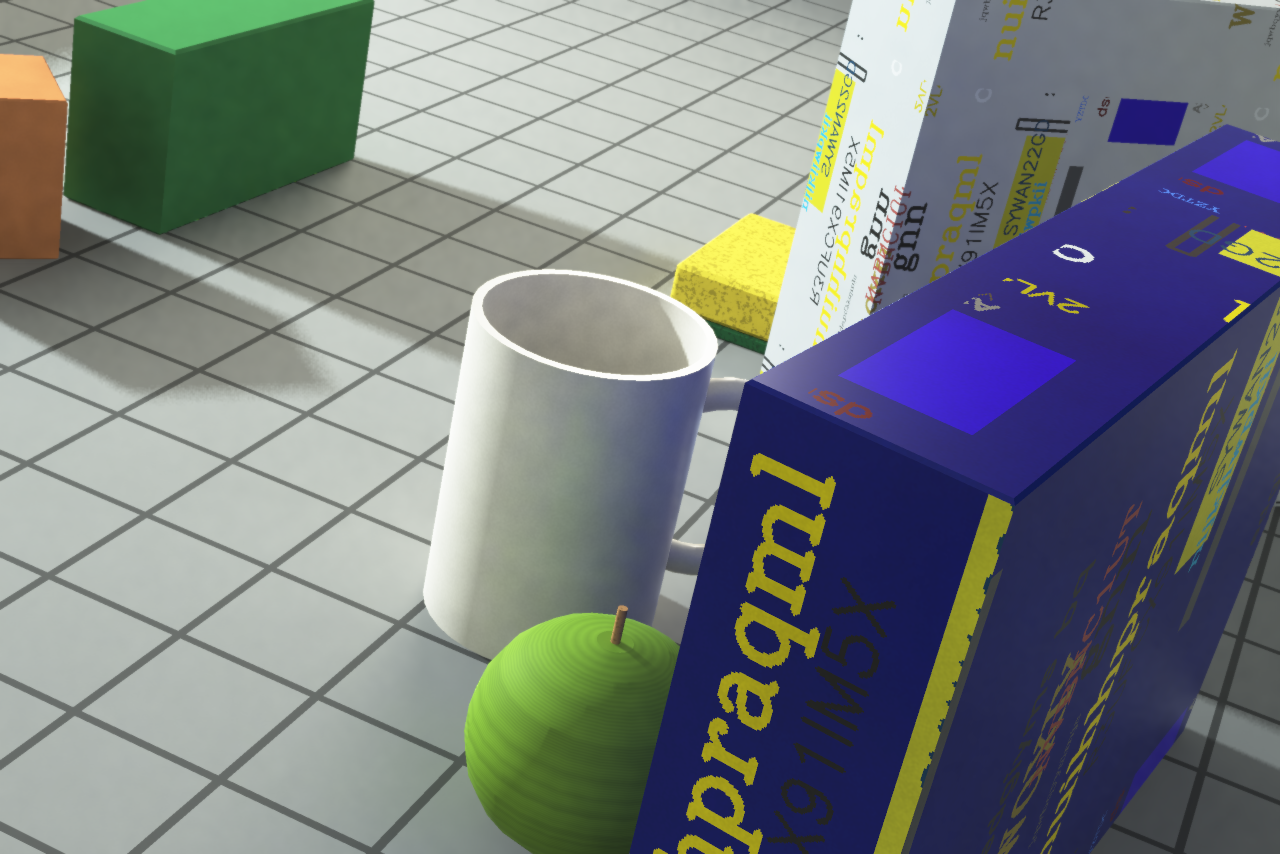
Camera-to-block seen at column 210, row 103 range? About 789 millimeters from the camera.
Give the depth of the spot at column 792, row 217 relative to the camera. Close to 964 millimeters.
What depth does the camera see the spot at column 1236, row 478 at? I'd estimate 486 millimeters.
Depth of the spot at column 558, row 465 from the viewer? About 535 millimeters from the camera.
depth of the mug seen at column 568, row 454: About 533 millimeters.
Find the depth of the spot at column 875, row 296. Around 635 millimeters.
